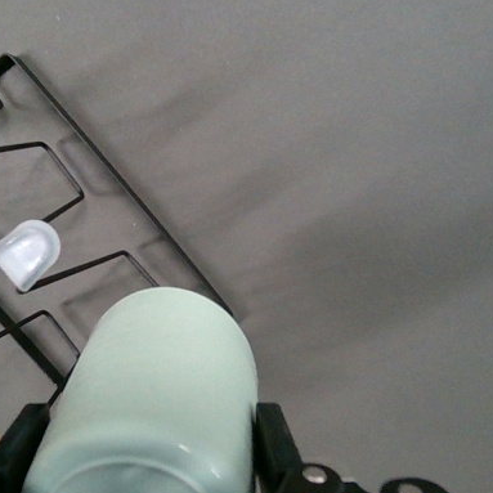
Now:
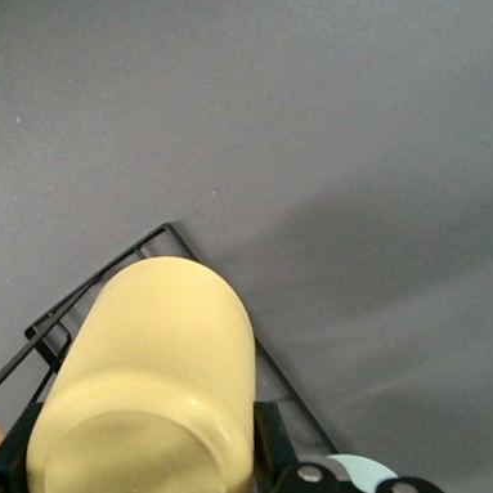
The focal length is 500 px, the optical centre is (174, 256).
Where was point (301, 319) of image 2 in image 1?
[162, 149]
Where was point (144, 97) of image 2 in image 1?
out of view
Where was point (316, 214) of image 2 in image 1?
[162, 29]
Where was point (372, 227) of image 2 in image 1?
[221, 38]
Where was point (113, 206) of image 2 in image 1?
out of view
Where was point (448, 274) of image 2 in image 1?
[303, 83]
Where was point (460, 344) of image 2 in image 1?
[325, 159]
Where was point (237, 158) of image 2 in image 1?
out of view
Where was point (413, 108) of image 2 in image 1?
out of view
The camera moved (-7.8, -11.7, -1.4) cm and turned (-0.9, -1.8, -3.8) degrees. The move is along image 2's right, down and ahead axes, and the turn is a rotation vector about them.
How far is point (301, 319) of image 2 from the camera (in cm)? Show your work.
In image 1: (162, 149)
Lens distortion: small
Without the rotation = (162, 149) rotated by (0.9, 1.8, 3.8) degrees = (185, 141)
Parallax in y = 141 − 319 = -178 px
Pixels from centre = 141 − 256 = -115 px
Depth = (focal length × move down − pixels from centre × move ahead) / parallax = (500 × (-11.7) − (-115) × (-1.4)) / (-178) = (-5850 − 161) / (-178) = -6011 / (-178) = 33.8 cm
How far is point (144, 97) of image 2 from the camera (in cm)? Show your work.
In image 1: out of view, so can't triangulate
Estimated depth ≈ 31.3 cm
